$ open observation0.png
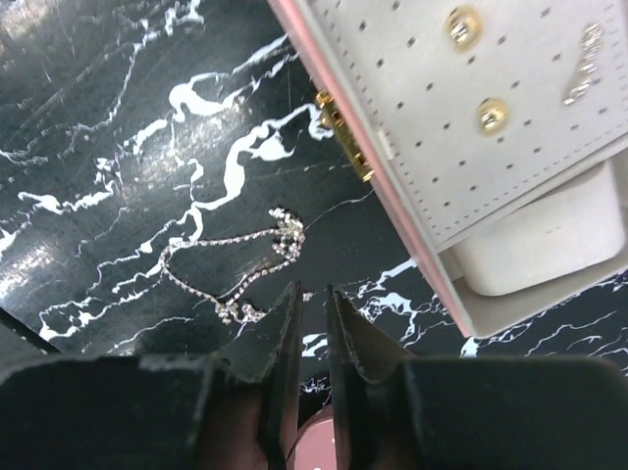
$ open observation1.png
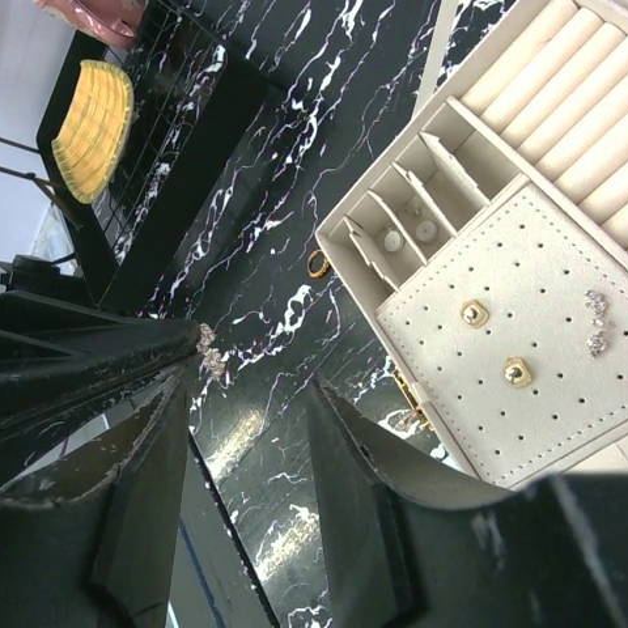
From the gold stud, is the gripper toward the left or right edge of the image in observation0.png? Left.
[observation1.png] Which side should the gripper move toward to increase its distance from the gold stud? Left.
